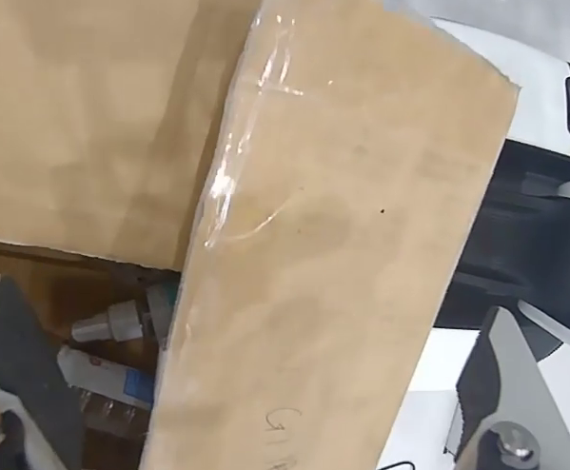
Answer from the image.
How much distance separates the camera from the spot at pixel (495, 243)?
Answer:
approx. 734 mm
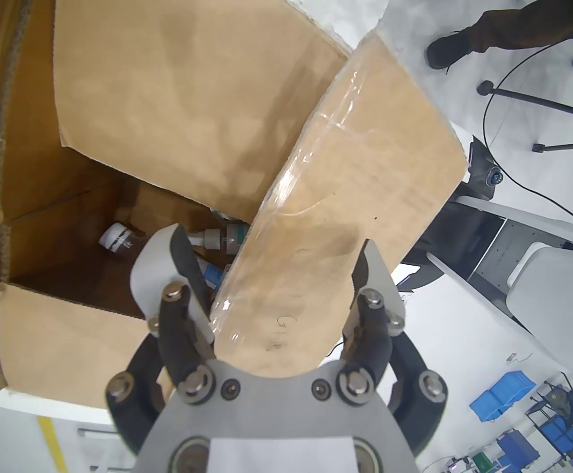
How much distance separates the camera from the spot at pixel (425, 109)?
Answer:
approx. 102 mm
